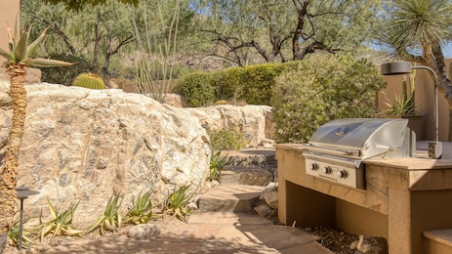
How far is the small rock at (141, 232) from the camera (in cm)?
431.6
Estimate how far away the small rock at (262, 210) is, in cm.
520.7
